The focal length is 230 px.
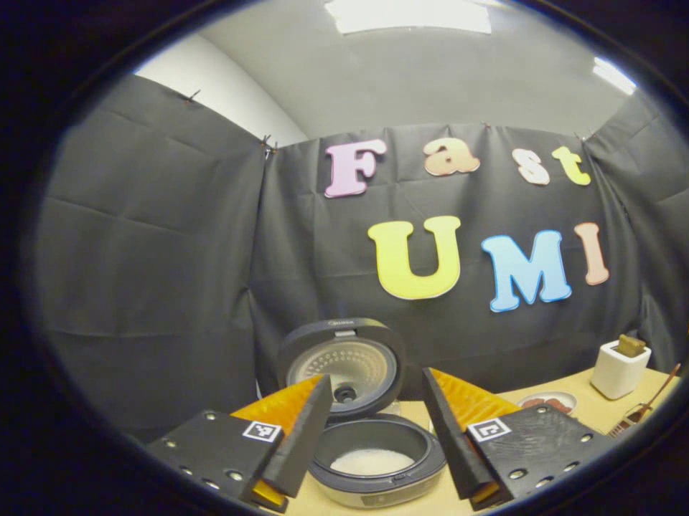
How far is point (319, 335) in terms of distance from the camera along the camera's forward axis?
306 mm

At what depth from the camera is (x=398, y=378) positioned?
362 millimetres

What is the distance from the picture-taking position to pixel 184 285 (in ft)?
2.199

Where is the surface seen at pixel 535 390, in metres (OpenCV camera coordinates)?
(0.611, 0.514, 0.427)

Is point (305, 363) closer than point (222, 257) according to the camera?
Yes

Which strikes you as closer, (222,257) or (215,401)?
(215,401)

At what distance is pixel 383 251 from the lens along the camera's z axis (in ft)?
2.694

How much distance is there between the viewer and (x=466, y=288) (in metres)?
0.707

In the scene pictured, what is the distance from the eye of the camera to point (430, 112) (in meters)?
2.115

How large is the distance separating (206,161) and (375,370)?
109.9 cm

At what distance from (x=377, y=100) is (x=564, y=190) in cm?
237.7

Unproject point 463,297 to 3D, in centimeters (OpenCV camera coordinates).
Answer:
(40.7, 15.6, 70.4)

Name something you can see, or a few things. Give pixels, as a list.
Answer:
- rice cooker (376, 469)

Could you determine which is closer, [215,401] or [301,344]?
[301,344]

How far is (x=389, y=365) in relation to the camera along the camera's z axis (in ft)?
1.187

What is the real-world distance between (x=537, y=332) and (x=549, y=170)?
85.0 cm

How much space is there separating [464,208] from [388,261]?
38.4 centimetres

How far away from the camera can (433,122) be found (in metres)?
2.281
